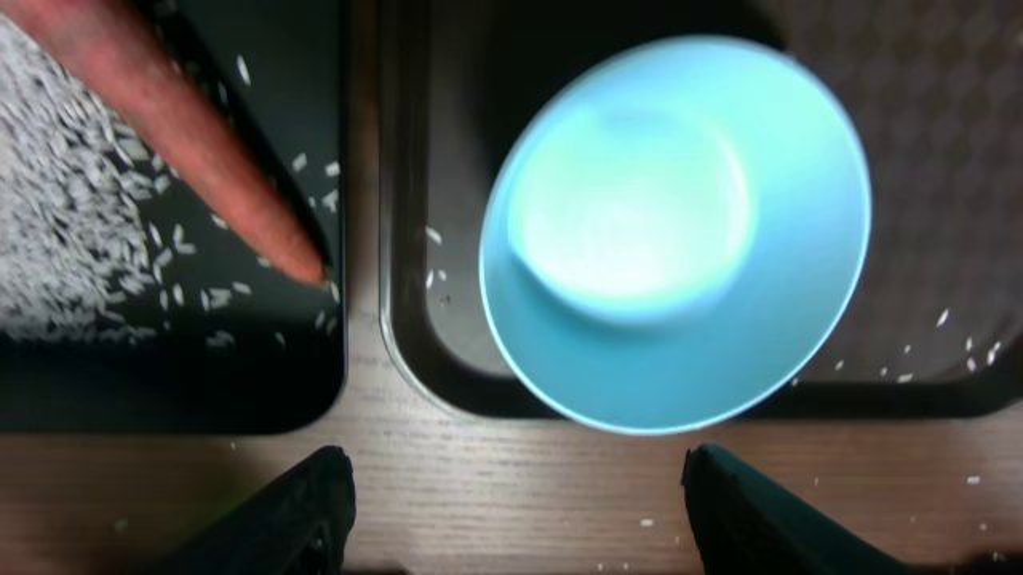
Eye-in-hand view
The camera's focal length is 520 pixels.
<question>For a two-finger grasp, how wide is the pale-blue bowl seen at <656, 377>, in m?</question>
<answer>The pale-blue bowl seen at <656, 377>: about 0.119 m.</answer>
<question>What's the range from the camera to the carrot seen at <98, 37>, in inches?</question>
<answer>5.3 in.</answer>
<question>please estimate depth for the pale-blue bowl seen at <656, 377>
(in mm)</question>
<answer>The depth is 191 mm.</answer>
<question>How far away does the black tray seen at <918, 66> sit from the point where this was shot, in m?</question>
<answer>Looks like 0.190 m.</answer>
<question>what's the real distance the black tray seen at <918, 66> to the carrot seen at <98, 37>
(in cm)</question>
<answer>About 26.5 cm.</answer>
